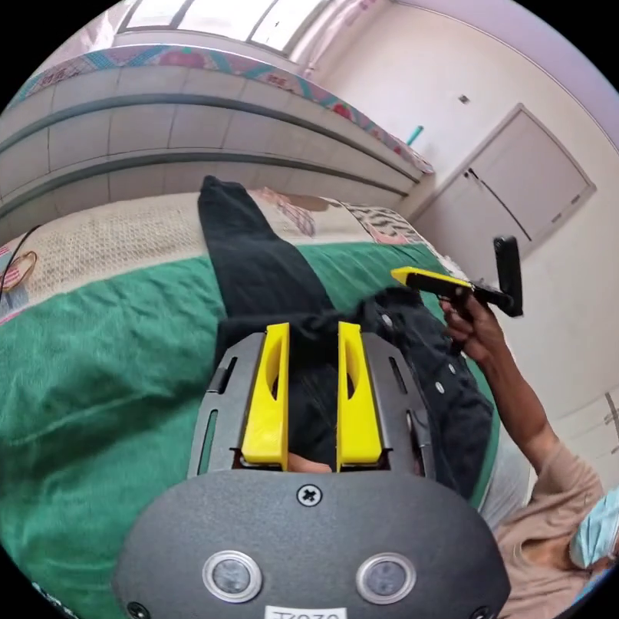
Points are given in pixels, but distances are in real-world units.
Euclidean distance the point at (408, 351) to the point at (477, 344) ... 190 mm
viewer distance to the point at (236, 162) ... 855 mm
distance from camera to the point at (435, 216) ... 2147 mm
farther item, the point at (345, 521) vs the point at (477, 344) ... the point at (477, 344)
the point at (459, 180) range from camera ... 1794 mm
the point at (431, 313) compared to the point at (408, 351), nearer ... the point at (408, 351)
